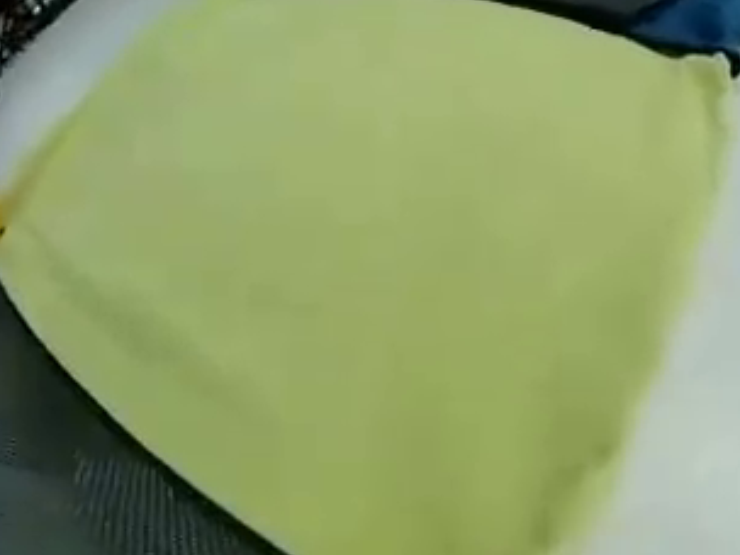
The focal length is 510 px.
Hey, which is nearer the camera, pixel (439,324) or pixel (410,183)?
pixel (439,324)
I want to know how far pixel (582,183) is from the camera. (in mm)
163
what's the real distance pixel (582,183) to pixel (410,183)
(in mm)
60
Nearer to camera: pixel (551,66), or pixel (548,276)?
pixel (548,276)
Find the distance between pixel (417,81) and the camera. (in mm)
210
